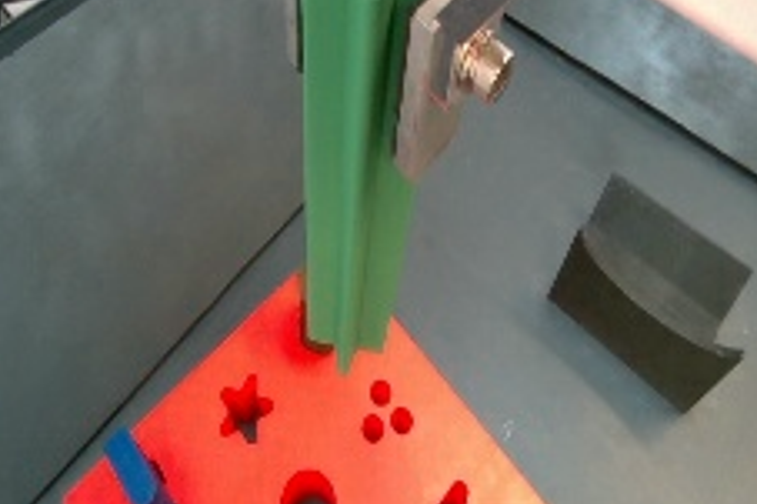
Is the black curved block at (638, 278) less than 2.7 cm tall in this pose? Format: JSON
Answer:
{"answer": false}
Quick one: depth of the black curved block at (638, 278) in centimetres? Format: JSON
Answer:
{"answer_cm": 45.4}
